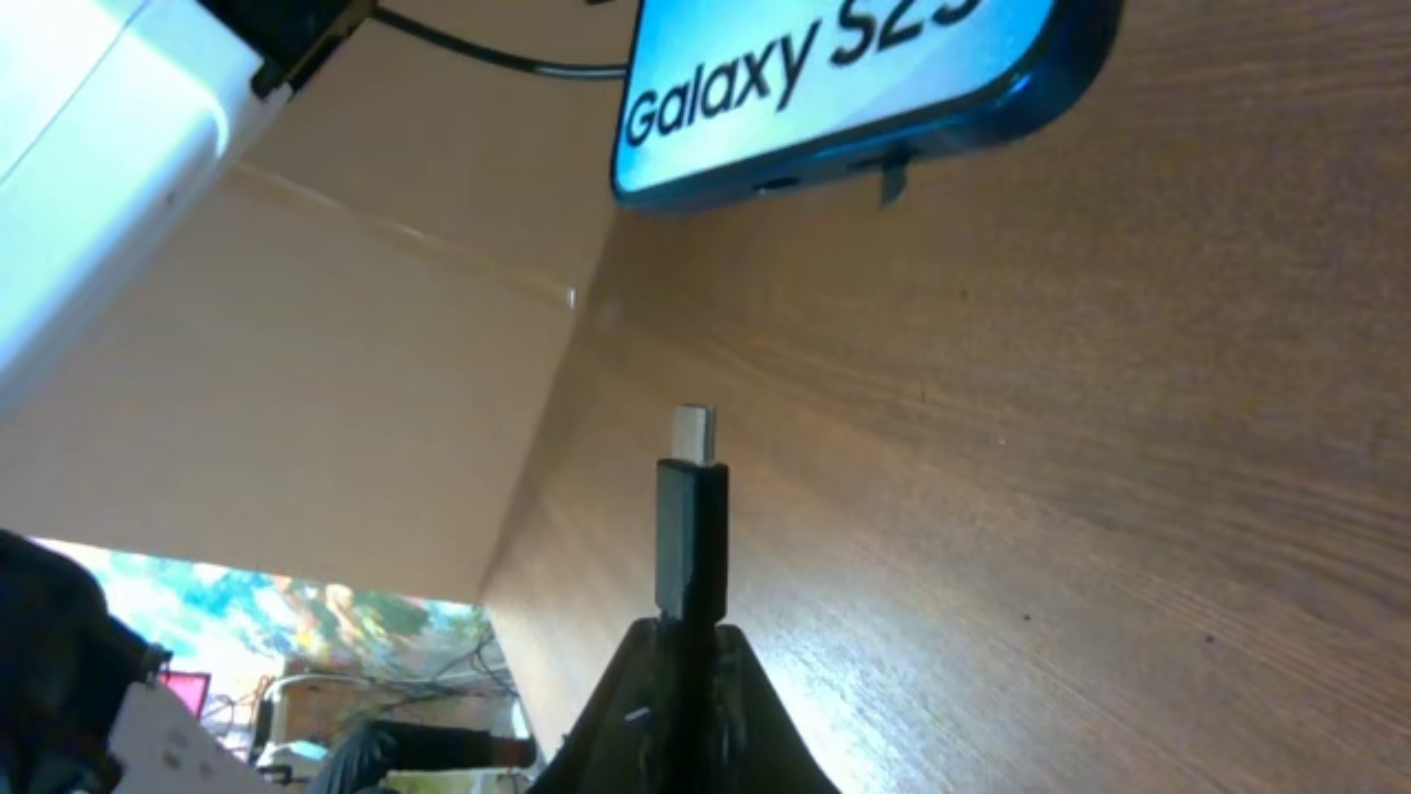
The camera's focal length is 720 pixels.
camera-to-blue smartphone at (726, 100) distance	92 mm.
